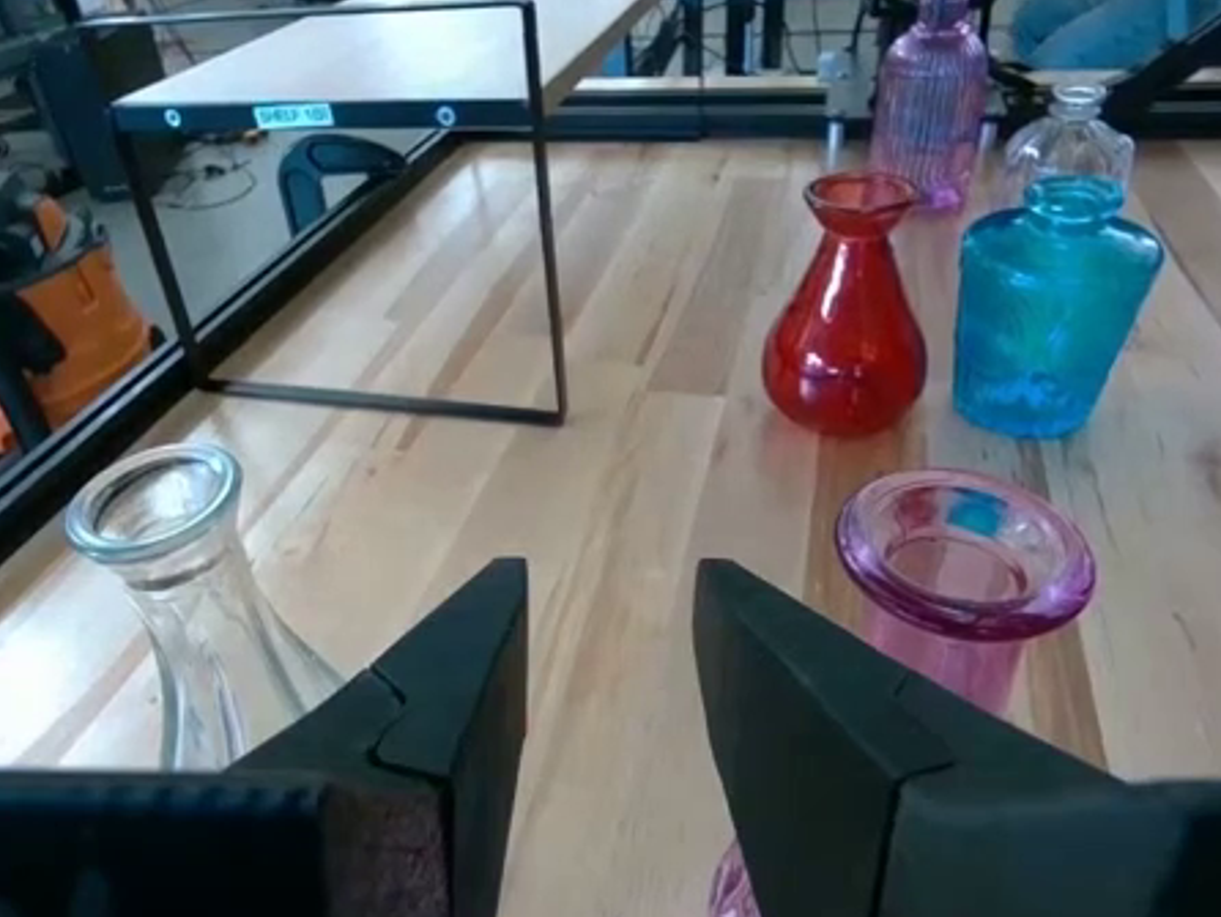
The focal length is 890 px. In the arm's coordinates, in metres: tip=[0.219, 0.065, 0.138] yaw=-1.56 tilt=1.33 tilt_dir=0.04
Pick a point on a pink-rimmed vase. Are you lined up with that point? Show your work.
Pink-rimmed vase: pixel (967, 562)
Where the gripper would land if it went straight down: below the picture
Offset right in the picture ≈ 0.051 m
Offset up in the picture ≈ 0.017 m
Picture right, in the arm's axes = (cos(yaw), sin(yaw)) = (cos(-1.56), sin(-1.56)) = (0.011, -1.000)
Picture up, in the arm's axes = (-sin(yaw), cos(yaw)) = (1.000, 0.011)
Move = offset right × picture right + offset up × picture up = 0.051 × (0.011, -1.000) + 0.017 × (1.000, 0.011) = (0.018, -0.051) m
Target = tip + move = (0.219, 0.065) + (0.018, -0.051) = (0.237, 0.014) m
Length of the move = √(0.018² + (-0.051)²) = 0.054 m
Lined up (within 0.02 m)? 0.054 ≥ 0.02, so no
